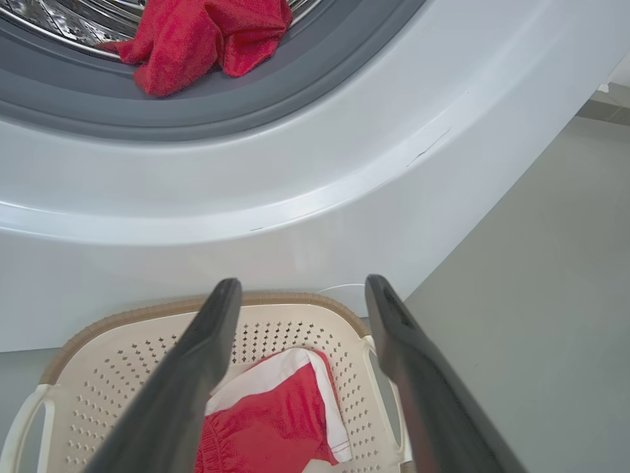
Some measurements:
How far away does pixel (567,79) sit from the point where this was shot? 21.1 centimeters
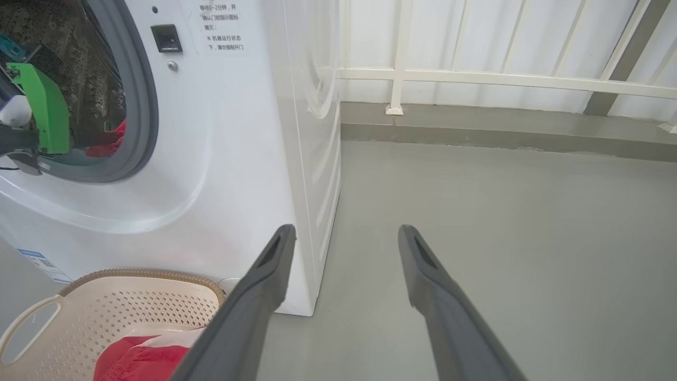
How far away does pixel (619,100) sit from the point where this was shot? 108.5 centimeters
